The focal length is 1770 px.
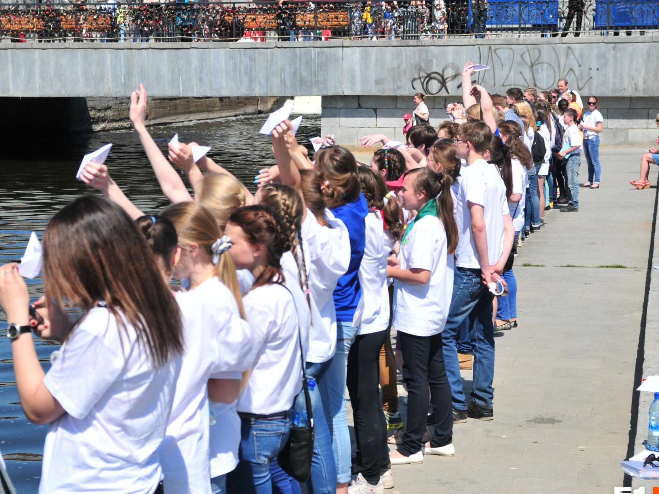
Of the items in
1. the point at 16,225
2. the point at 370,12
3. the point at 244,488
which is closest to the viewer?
the point at 244,488

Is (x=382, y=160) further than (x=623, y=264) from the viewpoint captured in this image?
No

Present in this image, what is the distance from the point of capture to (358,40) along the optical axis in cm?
5013

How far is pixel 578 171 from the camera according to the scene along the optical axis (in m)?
36.6

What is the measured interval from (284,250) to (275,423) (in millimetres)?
681

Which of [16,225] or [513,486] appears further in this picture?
[16,225]

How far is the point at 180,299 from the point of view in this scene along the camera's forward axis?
5.70m

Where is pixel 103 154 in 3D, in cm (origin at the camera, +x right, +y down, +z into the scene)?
(-84, -34, 659)

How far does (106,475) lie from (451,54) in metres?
44.9

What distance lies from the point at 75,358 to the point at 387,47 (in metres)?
45.6

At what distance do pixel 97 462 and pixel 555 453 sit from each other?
5883mm

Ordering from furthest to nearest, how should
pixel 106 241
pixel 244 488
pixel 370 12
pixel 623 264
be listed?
pixel 370 12, pixel 623 264, pixel 244 488, pixel 106 241

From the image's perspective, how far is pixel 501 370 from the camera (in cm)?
1376

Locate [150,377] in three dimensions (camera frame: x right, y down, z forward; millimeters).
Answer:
(-506, 369, 5022)

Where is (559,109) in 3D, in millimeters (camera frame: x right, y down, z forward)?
(4003, -2392, 30919)

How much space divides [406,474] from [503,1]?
41304mm

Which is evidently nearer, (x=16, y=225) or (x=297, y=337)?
(x=297, y=337)

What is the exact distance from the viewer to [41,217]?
1249 inches

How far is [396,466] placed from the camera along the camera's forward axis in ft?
33.5

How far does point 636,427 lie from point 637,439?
818 mm

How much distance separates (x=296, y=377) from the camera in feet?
22.5

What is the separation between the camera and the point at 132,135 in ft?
236

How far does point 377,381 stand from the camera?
932cm
